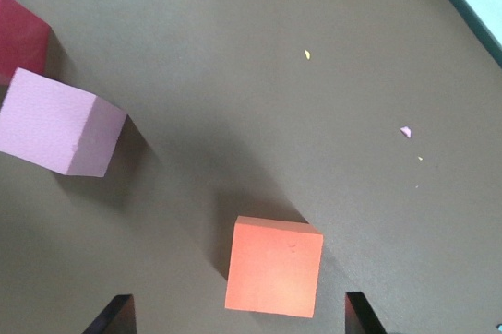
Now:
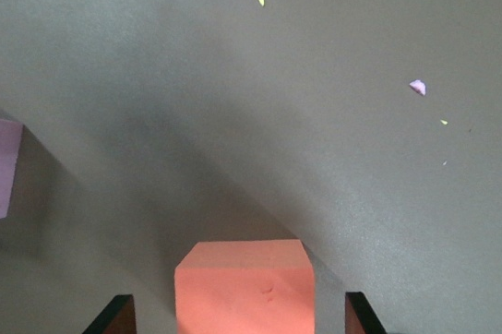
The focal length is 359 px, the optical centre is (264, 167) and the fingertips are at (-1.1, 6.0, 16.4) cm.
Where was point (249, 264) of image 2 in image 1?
[282, 228]
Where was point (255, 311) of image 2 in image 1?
[282, 258]
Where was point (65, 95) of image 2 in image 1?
[159, 100]
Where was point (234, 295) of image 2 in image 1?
[271, 245]
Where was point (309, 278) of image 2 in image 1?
[319, 243]
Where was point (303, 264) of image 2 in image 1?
[316, 233]
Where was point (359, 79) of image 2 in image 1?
[367, 120]
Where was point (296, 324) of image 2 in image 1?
[307, 270]
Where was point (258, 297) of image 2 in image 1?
[286, 248]
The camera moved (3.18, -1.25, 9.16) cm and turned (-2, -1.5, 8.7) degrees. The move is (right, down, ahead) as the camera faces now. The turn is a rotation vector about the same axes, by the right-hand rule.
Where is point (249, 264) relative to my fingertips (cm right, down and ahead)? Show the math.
Match in image 1: (282, 228)
Lens distortion: small
Corrected for the turn = (282, 228) rotated by (2, 1.5, -8.7) degrees = (299, 211)
Parallax in y = 211 - 264 = -53 px
Pixels from centre = 211 - 167 = 44 px
Depth = (focal length * move down - pixels from centre * move ahead) / parallax = (359 * (-1.25) - 44 * 9.16) / (-53) = (-448.75 - 403.04) / (-53) = -851.79 / (-53) = 16.1 cm
Right of the camera = (x - centre x) * depth / focal length = (249 - 264) * 16.1 / 359 = -0.7 cm
Down from the camera = (y - centre y) * depth / focal length = (264 - 167) * 16.1 / 359 = 4.4 cm
Offset = (right, down, depth) - fingertips = (-0.7, 4.4, 16.1) - (-1.1, 6.0, 16.4) = (0.4, -1.6, -0.3) cm
Between the fingers? maybe
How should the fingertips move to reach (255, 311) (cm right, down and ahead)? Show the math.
Match in image 1: (282, 258)
Lens distortion: small
Corrected for the turn = (282, 258) rotated by (2, 1.5, -8.7) degrees = (304, 241)
Parallax in y = 241 - 311 = -70 px
Pixels from centre = 241 - 167 = 74 px
Depth = (focal length * move down - pixels from centre * move ahead) / parallax = (359 * (-1.25) - 74 * 9.16) / (-70) = (-448.75 - 677.84) / (-70) = -1126.59 / (-70) = 16.1 cm
Right of the camera = (x - centre x) * depth / focal length = (255 - 264) * 16.1 / 359 = -0.4 cm
Down from the camera = (y - centre y) * depth / focal length = (311 - 167) * 16.1 / 359 = 6.5 cm
Offset = (right, down, depth) - fingertips = (-0.4, 6.5, 16.1) - (-1.1, 6.0, 16.4) = (0.7, 0.5, -0.3) cm
Between the fingers? yes
